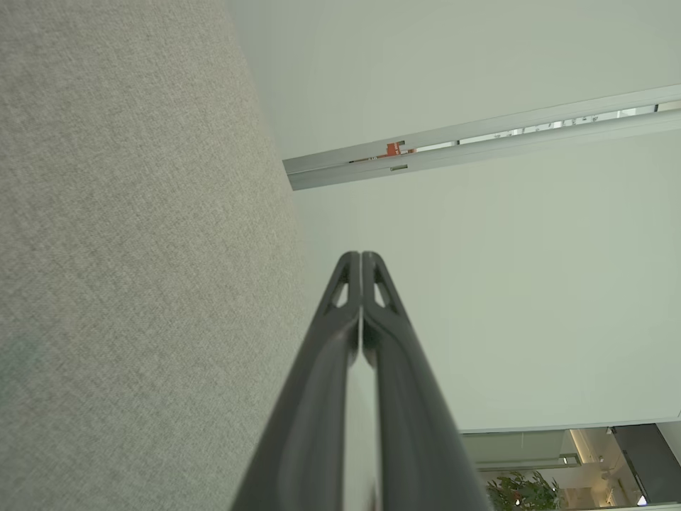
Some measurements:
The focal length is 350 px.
The estimated depth of the pale wall rail @ (534,134) from the camera is 624 mm.
The estimated depth of point (9,82) from the camera is 131 mm.
The estimated depth of point (88,338) from the camera is 153 mm.
